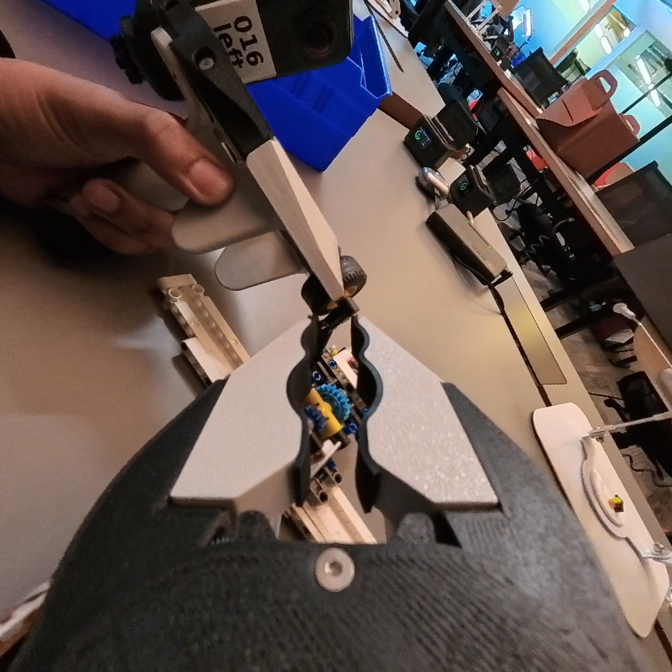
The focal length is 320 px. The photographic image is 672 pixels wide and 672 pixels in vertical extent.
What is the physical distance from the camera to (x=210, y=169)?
0.437 ft

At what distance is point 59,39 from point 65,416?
290mm

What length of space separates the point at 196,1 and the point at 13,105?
0.10m

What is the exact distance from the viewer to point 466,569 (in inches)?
1.92

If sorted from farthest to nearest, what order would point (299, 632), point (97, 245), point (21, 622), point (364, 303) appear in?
1. point (364, 303)
2. point (97, 245)
3. point (21, 622)
4. point (299, 632)

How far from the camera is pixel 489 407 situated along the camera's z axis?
346 millimetres

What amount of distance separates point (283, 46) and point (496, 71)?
2.36m

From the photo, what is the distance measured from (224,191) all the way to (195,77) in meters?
0.04

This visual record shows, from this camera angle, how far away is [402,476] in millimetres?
67

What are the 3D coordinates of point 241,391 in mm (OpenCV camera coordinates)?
(-26, 16, 89)

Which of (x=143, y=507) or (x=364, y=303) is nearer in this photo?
(x=143, y=507)

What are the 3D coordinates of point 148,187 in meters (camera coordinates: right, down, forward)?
(-0.090, -0.070, 0.156)

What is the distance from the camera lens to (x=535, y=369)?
46.0 cm

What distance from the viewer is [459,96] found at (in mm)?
2587

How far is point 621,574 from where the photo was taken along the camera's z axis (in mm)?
329

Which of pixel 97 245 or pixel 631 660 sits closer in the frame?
pixel 631 660

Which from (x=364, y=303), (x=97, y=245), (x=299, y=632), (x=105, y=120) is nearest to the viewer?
(x=299, y=632)

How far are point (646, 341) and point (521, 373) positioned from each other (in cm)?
13.8

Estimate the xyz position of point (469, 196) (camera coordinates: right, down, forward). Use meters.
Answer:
(0.228, -0.237, 0.564)

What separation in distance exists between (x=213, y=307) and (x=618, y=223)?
267.4 centimetres

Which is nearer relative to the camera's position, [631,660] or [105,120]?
[631,660]

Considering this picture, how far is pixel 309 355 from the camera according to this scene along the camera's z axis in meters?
0.13

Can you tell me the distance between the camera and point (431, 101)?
2.458 feet
